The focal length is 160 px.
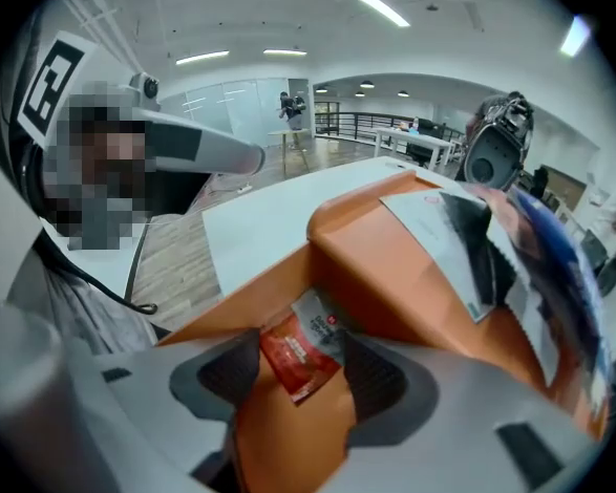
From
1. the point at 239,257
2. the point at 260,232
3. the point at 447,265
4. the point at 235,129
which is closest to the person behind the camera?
the point at 447,265

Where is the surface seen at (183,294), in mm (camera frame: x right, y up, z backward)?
(-938, -354, -973)

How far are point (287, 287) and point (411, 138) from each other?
2152 mm

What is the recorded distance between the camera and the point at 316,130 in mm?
4771

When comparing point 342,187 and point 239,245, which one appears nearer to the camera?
point 239,245

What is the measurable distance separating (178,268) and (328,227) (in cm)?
157.1

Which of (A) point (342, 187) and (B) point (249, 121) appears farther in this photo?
(B) point (249, 121)

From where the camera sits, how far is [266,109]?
4.080 m

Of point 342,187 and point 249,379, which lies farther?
point 342,187

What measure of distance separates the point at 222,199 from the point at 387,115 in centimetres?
469.6

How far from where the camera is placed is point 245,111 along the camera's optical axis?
381.6 centimetres

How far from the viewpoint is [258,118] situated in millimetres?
4126

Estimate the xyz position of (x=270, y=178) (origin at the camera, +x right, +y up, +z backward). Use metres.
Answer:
(-0.619, 1.126, -2.483)

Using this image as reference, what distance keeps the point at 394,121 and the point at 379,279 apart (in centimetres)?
534.5

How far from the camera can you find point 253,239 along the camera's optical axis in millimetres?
200

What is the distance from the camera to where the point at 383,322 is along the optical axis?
75 millimetres

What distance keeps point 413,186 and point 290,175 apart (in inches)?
105.40

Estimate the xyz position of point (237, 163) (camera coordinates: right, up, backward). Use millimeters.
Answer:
(-46, 55, -93)

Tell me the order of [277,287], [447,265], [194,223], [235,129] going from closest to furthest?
[447,265]
[277,287]
[194,223]
[235,129]

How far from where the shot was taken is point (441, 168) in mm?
1684

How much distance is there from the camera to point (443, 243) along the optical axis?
0.073 m

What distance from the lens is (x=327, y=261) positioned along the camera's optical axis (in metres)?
0.095
